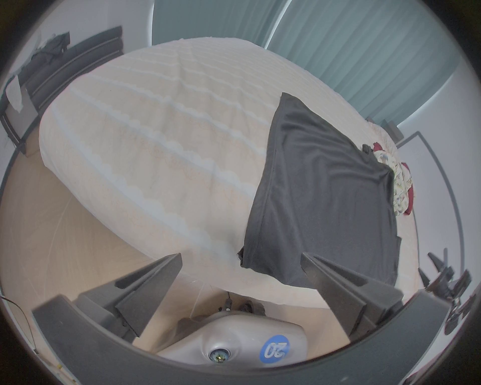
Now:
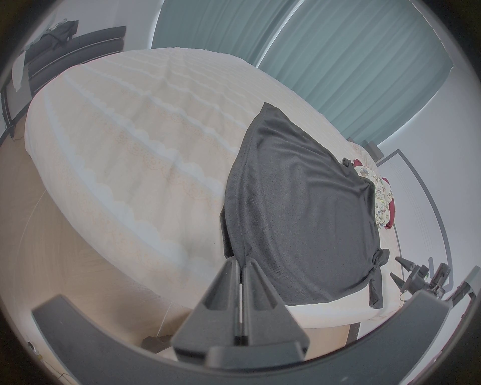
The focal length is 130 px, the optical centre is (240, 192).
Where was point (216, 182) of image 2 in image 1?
[251, 187]
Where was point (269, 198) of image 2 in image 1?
[296, 196]
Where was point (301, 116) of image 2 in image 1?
[318, 101]
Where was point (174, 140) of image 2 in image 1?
[207, 149]
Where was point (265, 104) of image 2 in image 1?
[283, 94]
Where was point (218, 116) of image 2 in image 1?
[242, 116]
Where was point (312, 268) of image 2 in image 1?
[332, 256]
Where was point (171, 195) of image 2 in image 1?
[216, 203]
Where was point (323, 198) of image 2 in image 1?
[343, 191]
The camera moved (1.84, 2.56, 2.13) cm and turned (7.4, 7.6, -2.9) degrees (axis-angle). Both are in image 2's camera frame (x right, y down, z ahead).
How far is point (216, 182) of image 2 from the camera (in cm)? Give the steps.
Match in image 1: (251, 187)
Lens distortion: small
Corrected for the turn = (251, 187) rotated by (-7.4, -7.6, 2.9) degrees = (234, 204)
Shift in y = 204 − 182 = 22 px
Pixels from centre = 204 − 192 = 12 px
Depth = (focal length × move down − pixels from centre × move ahead) ÷ shift = (130 × 2.56 − 12 × 2.13) ÷ 22 = (332.8 − 25.56) ÷ 22 = 307.24 ÷ 22 = 14.0 cm
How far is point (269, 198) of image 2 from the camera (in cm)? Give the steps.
Match in image 1: (296, 196)
Lens distortion: small
Corrected for the turn = (296, 196) rotated by (-7.4, -7.6, 2.9) degrees = (276, 215)
Shift in y = 215 − 198 = 17 px
Pixels from centre = 215 − 192 = 23 px
Depth = (focal length × move down − pixels from centre × move ahead) ÷ shift = (130 × 2.56 − 23 × 2.13) ÷ 17 = (332.8 − 48.99) ÷ 17 = 283.81 ÷ 17 = 16.7 cm
